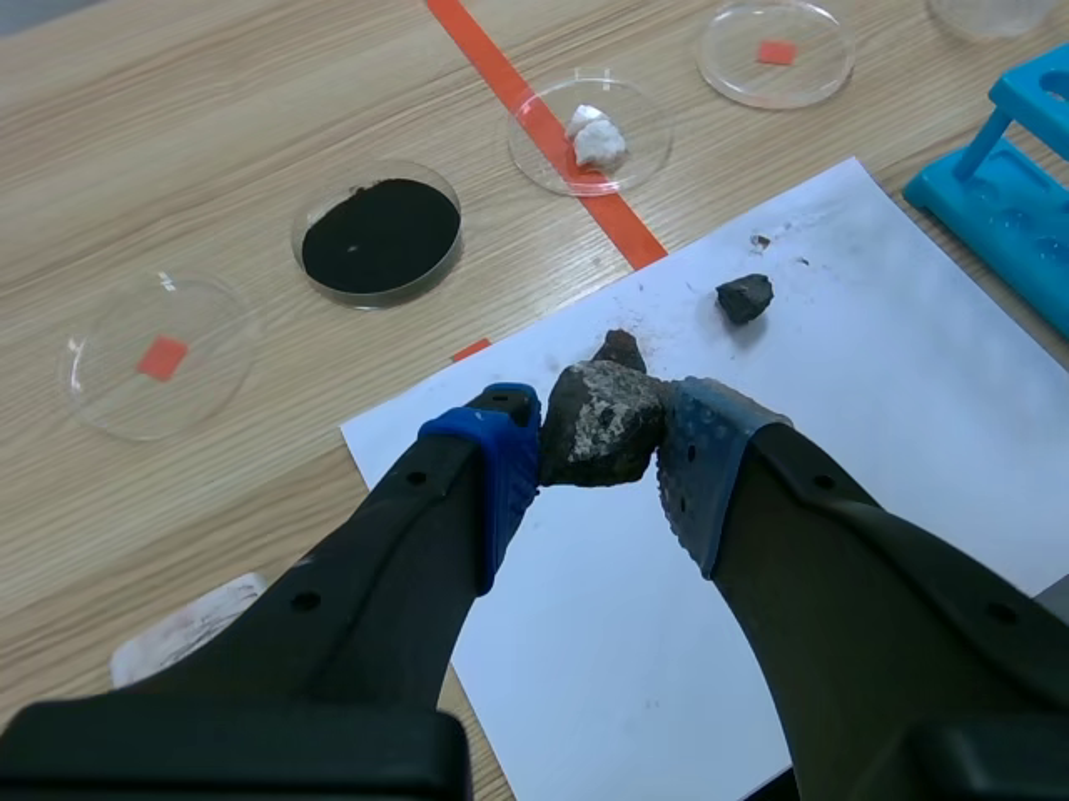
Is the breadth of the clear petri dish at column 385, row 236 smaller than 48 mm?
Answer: no
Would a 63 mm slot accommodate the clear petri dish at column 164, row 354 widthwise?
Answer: no
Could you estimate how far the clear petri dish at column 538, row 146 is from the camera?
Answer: about 364 mm
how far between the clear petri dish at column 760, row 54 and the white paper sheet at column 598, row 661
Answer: about 356 mm
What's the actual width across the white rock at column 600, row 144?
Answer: about 27 mm
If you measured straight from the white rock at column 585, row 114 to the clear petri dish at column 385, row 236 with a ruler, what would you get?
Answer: about 128 mm
